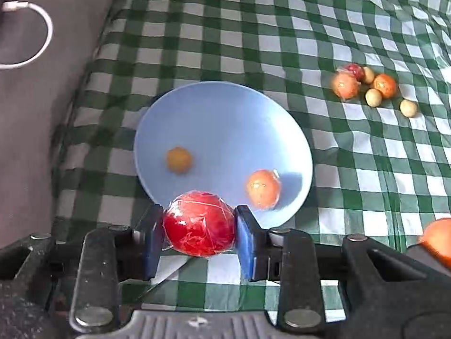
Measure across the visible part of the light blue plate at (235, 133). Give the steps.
Actual size ≈ 19.8 cm
Opposite edges: (136, 131), (312, 169)
Size in the image = √((312 - 136)² + (169 - 131)²) = 180 px
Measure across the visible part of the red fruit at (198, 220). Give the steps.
Actual size ≈ 2.5 cm
Opposite edges: (198, 191), (198, 256)
Size in the image = 256 - 191 = 65 px
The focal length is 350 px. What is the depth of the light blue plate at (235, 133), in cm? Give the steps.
Depth = focal length · actual size / size in the image = 350 · 19.8 / 180 = 38.5 cm
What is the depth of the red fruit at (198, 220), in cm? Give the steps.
Depth = focal length · actual size / size in the image = 350 · 2.5 / 65 = 13.5 cm
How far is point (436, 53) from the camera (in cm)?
55.6
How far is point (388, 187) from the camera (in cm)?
40.2
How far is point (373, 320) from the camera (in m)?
0.055
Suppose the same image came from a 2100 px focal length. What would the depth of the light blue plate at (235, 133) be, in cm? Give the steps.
Depth = focal length · actual size / size in the image = 2100 · 19.8 / 180 = 231.0 cm
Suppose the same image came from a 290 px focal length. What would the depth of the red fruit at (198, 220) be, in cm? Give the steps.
Depth = focal length · actual size / size in the image = 290 · 2.5 / 65 = 11.2 cm
